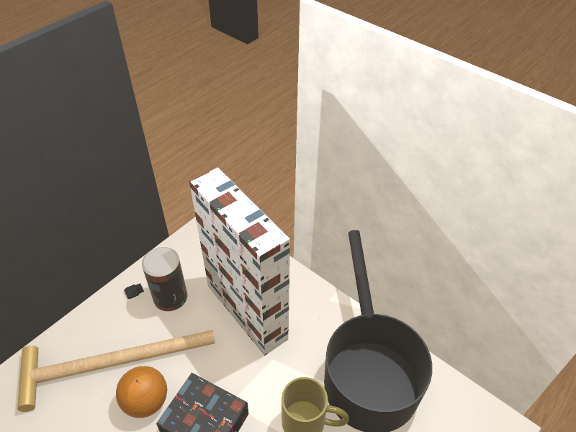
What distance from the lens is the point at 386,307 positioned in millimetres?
1565

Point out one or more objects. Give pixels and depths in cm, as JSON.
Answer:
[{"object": "pot", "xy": [375, 363], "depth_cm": 95.7}, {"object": "can", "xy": [165, 279], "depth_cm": 94.8}]

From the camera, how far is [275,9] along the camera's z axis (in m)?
3.66

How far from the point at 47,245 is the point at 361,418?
0.80 metres

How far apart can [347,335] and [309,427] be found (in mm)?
181

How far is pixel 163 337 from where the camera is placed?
0.99 m

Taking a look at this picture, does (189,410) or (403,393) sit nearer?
(189,410)

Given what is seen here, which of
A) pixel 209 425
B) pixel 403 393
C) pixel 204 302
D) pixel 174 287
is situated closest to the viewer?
pixel 209 425

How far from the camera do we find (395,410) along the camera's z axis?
808 millimetres

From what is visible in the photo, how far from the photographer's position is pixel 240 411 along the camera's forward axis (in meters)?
0.85

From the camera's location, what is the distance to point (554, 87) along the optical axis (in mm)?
3072

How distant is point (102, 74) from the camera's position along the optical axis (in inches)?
43.50

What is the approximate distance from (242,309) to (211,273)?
0.336 ft

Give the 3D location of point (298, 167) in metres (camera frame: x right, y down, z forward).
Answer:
(0.028, -0.132, 1.457)

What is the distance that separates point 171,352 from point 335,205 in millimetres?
649

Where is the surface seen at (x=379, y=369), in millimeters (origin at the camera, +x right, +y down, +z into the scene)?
(162, 270, 949)

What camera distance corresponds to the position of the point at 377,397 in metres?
0.92

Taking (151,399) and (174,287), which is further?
(174,287)
